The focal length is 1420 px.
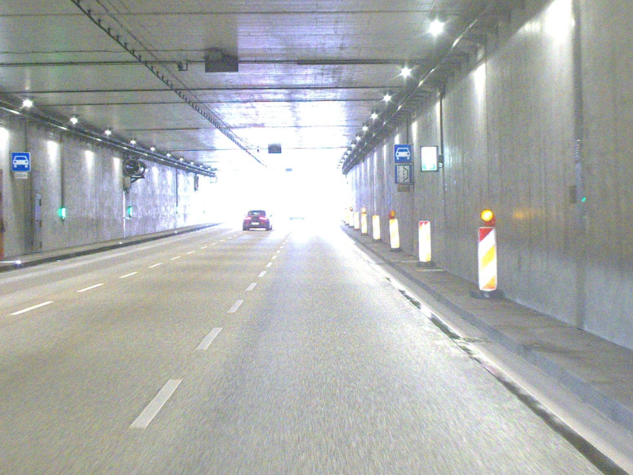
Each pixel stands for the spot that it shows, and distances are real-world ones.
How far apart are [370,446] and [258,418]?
150 cm

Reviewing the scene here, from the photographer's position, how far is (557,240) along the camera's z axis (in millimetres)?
19356

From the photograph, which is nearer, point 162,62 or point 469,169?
point 469,169

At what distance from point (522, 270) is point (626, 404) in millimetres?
12498

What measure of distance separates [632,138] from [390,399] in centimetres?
447

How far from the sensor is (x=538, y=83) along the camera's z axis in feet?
68.0

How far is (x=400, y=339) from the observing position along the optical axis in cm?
1734

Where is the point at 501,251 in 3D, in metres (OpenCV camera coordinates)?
(3.05, 0.23, 23.37)

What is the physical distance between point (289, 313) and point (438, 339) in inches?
187

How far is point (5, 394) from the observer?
12.2 m

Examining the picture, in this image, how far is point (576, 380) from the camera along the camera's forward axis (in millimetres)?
12709

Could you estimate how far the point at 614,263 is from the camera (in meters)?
15.6

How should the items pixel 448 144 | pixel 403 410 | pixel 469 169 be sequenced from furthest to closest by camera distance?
pixel 448 144
pixel 469 169
pixel 403 410

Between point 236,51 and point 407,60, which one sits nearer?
point 236,51

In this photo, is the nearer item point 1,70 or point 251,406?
point 251,406

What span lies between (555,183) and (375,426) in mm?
10034

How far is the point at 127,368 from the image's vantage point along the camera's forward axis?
14.1 m

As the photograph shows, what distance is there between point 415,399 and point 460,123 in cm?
2122

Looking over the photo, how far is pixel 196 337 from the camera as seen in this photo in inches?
684

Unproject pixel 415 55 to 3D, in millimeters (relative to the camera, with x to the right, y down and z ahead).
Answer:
(2345, -4283, 33515)

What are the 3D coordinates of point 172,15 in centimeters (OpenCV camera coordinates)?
(-262, -403, 2588)

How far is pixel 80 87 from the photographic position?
41.1 metres

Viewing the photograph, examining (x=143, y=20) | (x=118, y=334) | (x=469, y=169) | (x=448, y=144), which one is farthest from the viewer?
(x=448, y=144)
